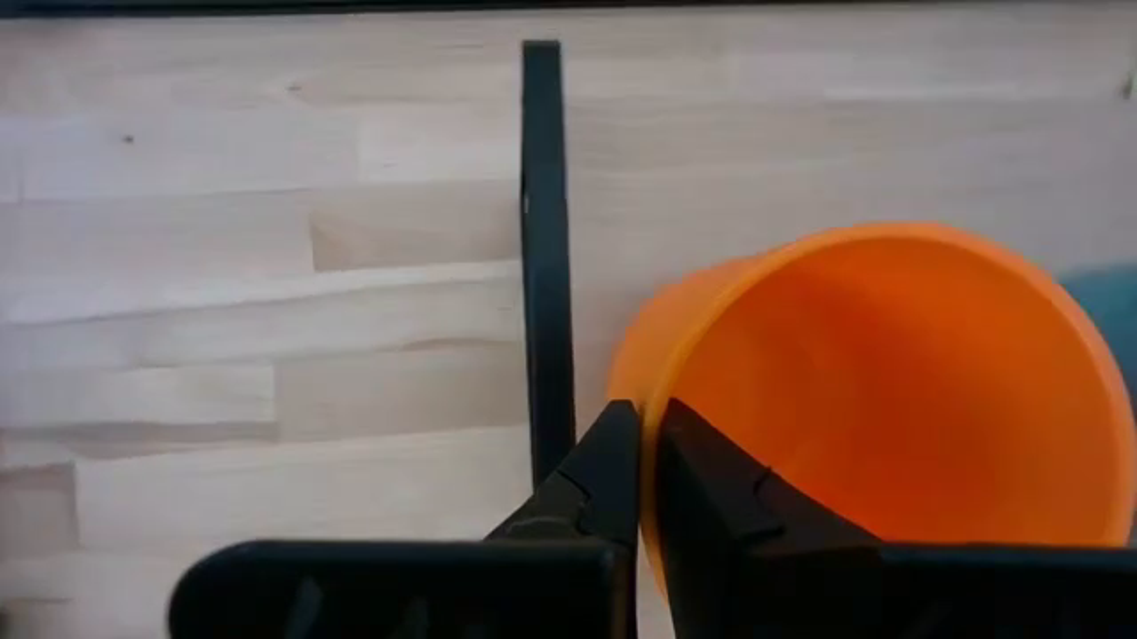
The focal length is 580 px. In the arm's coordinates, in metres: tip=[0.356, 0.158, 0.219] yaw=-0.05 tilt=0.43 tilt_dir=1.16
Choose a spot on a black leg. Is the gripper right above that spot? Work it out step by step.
Black leg: pixel (544, 249)
Spot straight below the gripper: (532, 377)
Gap right in the image ≈ -0.011 m (as if seen from straight overhead; perspective puts the point's pixel right of the landing spot)
Gap up in the image ≈ 0.040 m
Image right, in the arm's axes = (cos(yaw), sin(yaw)) = (cos(-0.05), sin(-0.05)) = (0.999, -0.050)
Image up, in the arm's axes = (-sin(yaw), cos(yaw)) = (0.050, 0.999)
Move = gap right × image right + gap up × image up = -0.011 × (0.999, -0.050) + 0.040 × (0.050, 0.999) = (-0.009, 0.041) m
Goal = tip + move = (0.356, 0.158) + (-0.009, 0.041) = (0.347, 0.199) m
Distance to move = √((-0.009)² + 0.041²) = 0.042 m
Lined up (within 0.02 m)? 0.042 ≥ 0.02, so no
